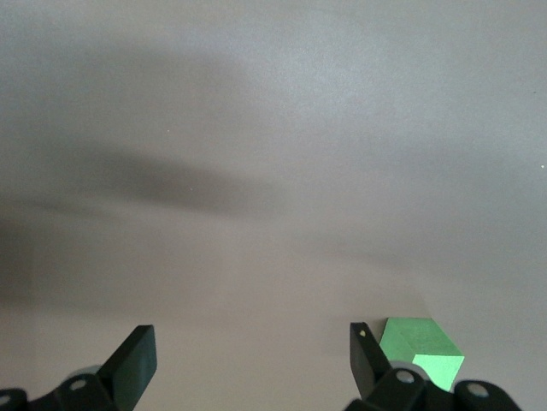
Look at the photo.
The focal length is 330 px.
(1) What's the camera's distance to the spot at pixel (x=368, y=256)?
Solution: 35.5 centimetres
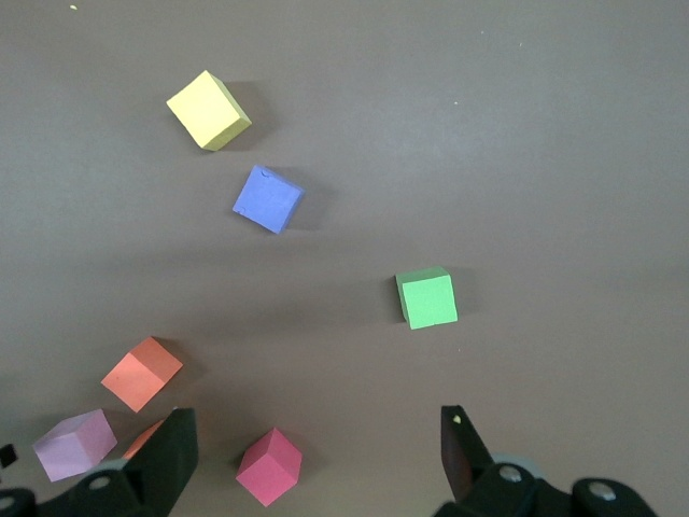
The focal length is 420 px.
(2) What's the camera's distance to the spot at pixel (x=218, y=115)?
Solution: 47.1 centimetres
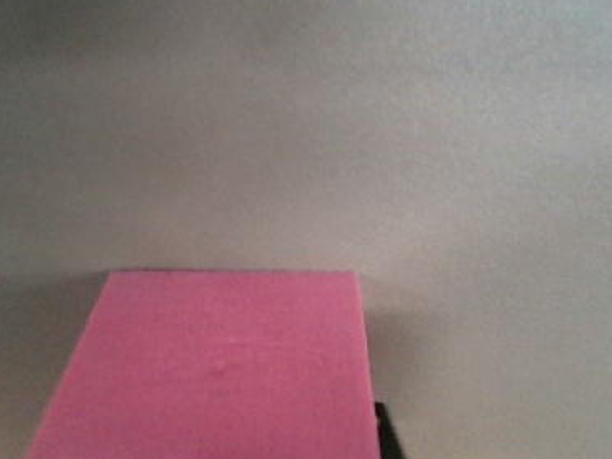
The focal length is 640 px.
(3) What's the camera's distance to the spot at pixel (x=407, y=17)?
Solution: 12.4 centimetres
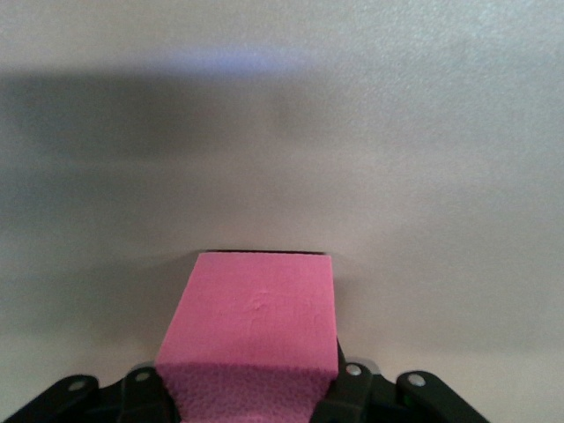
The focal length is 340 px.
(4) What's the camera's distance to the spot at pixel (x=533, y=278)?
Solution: 15.9 centimetres
